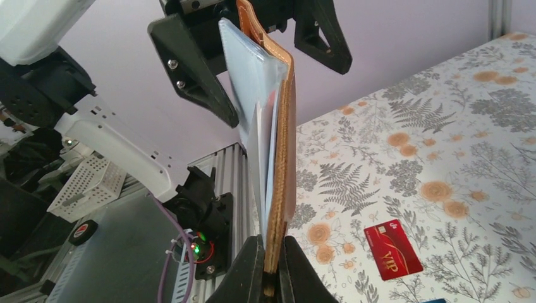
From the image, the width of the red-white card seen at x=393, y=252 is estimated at 54mm.
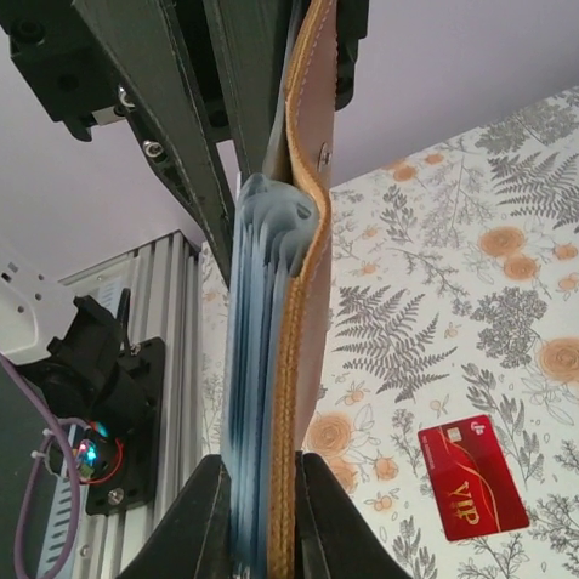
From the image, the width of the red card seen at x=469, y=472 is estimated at 53mm.
